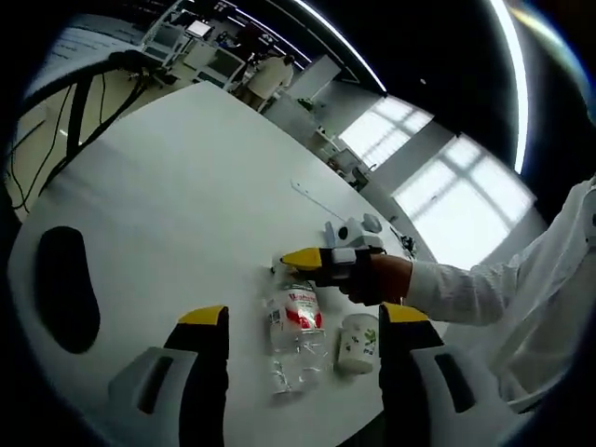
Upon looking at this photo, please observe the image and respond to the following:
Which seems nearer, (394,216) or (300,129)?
(300,129)

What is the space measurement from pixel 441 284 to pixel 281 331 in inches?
10.05

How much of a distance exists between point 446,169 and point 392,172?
0.981 metres

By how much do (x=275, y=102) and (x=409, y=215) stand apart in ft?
7.826

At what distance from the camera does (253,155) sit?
0.493 m

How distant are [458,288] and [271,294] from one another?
0.295 m

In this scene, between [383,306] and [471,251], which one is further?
[471,251]

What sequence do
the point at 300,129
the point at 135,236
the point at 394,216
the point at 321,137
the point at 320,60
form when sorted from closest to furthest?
the point at 135,236 < the point at 300,129 < the point at 394,216 < the point at 321,137 < the point at 320,60

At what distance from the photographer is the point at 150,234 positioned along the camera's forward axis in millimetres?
163

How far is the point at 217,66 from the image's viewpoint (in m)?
1.639

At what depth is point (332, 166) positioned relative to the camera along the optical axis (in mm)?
3213

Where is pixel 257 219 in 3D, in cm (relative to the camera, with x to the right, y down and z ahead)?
(-8.0, -0.4, 33.1)

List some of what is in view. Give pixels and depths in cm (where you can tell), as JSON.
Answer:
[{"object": "water bottle", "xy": [296, 321]}, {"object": "paper cup", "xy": [358, 340], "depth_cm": 22.9}]

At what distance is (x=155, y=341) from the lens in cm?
10.4

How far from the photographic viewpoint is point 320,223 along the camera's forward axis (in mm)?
521

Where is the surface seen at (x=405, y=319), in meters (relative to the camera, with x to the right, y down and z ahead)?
(0.054, 0.053, 0.085)

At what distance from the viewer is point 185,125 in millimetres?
340

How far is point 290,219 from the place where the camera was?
416 millimetres
